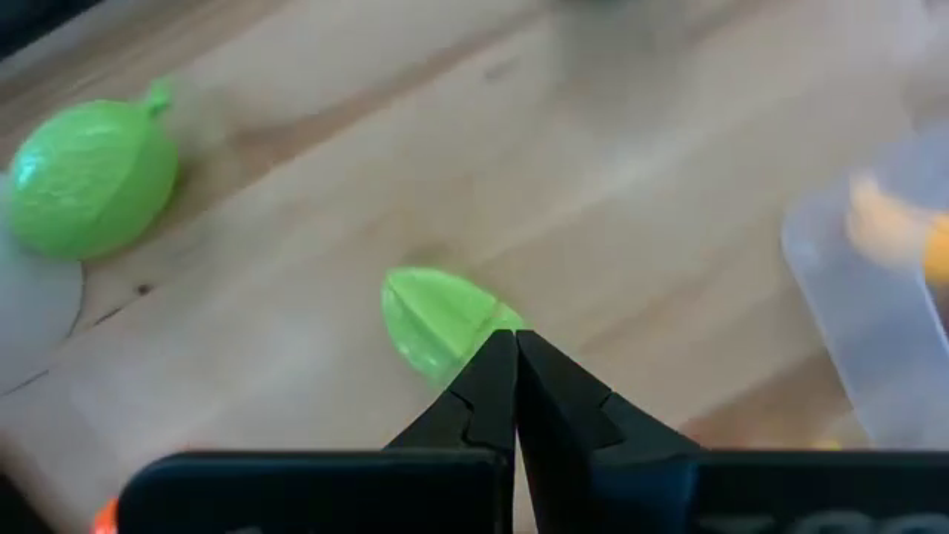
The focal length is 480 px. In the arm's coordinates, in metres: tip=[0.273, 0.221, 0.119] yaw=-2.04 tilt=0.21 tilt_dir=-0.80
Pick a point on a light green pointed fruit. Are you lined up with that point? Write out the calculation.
Light green pointed fruit: pixel (442, 313)
Going straight down, the gripper lands at: (481, 270)
Error right in the image ≈ -0.020 m
Error up in the image ≈ -0.017 m
Image right, in the arm's axes = (cos(yaw), sin(yaw)) = (cos(-2.04), sin(-2.04)) = (-0.452, -0.892)
Image up, in the arm's axes = (-sin(yaw), cos(yaw)) = (0.892, -0.452)
Move = error right × image right + error up × image up = -0.020 × (-0.452, -0.892) + (-0.017) × (0.892, -0.452) = (-0.006, 0.026) m
Target = tip + move = (0.273, 0.221) + (-0.006, 0.026) = (0.267, 0.247) m
Length of the move = √((-0.006)² + 0.026²) = 0.027 m
Lined up (within 0.02 m)? 0.027 ≥ 0.02, so no
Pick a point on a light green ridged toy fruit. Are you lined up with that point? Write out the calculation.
Light green ridged toy fruit: pixel (94, 171)
Going straight down, the gripper lands at: (481, 270)
Error right in the image ≈ -0.156 m
Error up in the image ≈ 0.047 m
Image right, in the arm's axes = (cos(yaw), sin(yaw)) = (cos(-2.04), sin(-2.04)) = (-0.452, -0.892)
Image up, in the arm's axes = (-sin(yaw), cos(yaw)) = (0.892, -0.452)
Move = error right × image right + error up × image up = -0.156 × (-0.452, -0.892) + 0.047 × (0.892, -0.452) = (0.112, 0.118) m
Target = tip + move = (0.273, 0.221) + (0.112, 0.118) = (0.385, 0.339) m
Length of the move = √(0.112² + 0.118²) = 0.163 m
Lined up (within 0.02 m)? 0.163 ≥ 0.02, so no
